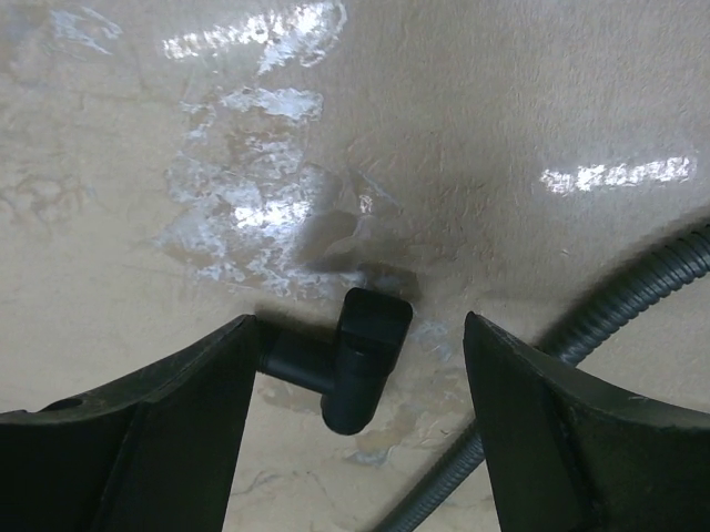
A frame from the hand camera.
Input: For this image, is the small black T-shaped fitting at column 357, row 353 less than 9 centimetres away from the camera? Return a boolean.
Output: false
Input: For this image, is pixel column 356, row 314 less than 8 centimetres away from the camera? Return a boolean.
Output: false
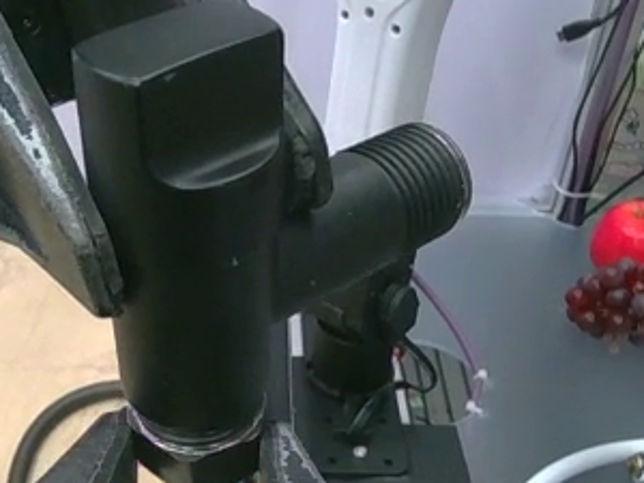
Input: For this image, is the small black T-shaped fitting at column 187, row 202 less than 7 centimetres away from the camera? Return a boolean.
Output: false
Input: For this image, is pixel column 464, row 69 less than 150 centimetres away from the camera? Return a boolean.
Output: true
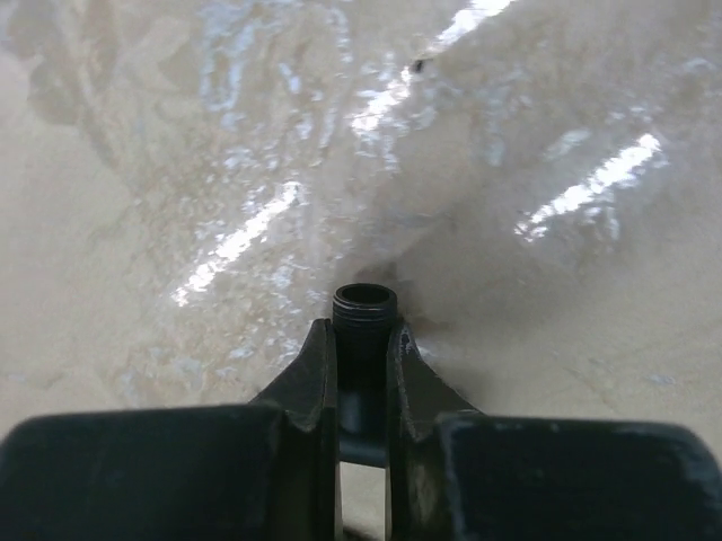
Input: For this image, is the small black fitting at column 363, row 307 less than 6.2 centimetres away from the camera? Return a boolean.
Output: false
Input: For this image, is pixel column 610, row 117 less than 6 centimetres away from the camera? Return a boolean.
Output: false
